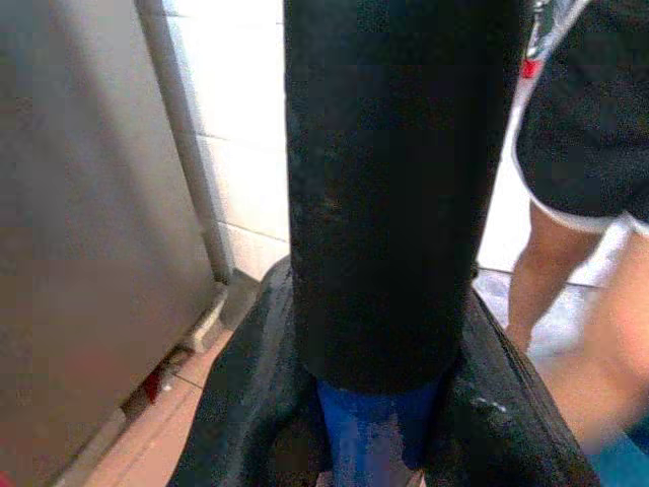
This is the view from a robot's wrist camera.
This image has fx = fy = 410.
In camera coordinates, the point at x=187, y=167 has a depth of 894 mm.
As far as I can tell, the point at x=185, y=19 is 757 mm from the camera.
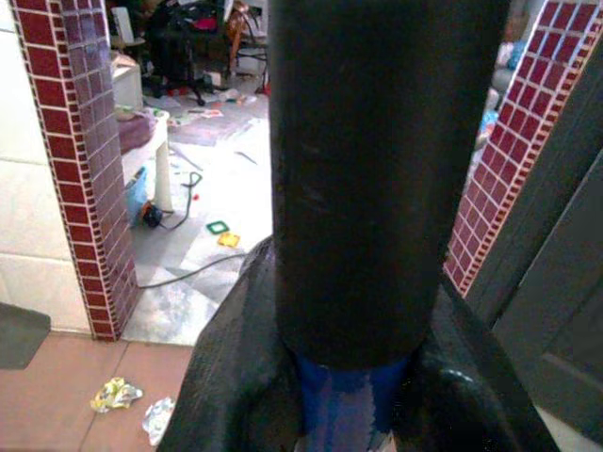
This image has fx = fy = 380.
In camera coordinates, the point at x=50, y=411 has a depth of 835 mm.
As far as I can tell, the point at x=119, y=303 is 972 mm from the camera.
